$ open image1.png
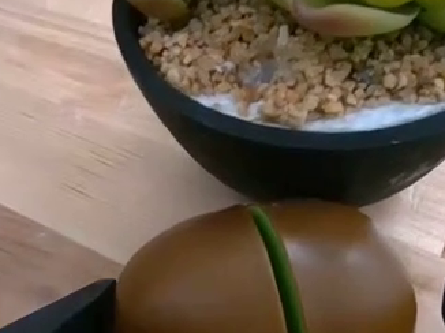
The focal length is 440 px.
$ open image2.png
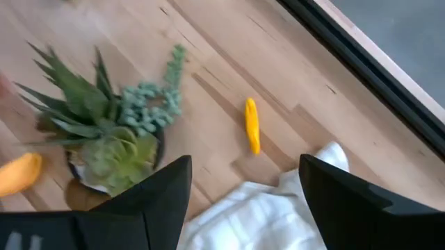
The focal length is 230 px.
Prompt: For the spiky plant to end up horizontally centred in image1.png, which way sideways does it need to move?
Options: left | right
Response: left

